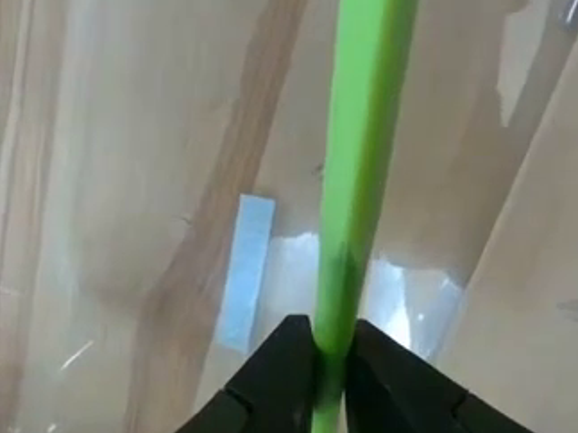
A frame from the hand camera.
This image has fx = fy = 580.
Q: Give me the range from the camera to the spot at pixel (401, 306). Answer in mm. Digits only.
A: 150
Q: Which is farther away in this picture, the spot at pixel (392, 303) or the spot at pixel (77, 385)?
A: spot at pixel (77, 385)
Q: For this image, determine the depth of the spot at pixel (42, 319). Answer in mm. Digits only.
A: 175
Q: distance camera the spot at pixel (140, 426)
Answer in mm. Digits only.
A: 177
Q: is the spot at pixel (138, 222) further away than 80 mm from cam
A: Yes
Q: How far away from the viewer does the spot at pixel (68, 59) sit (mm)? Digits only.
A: 153
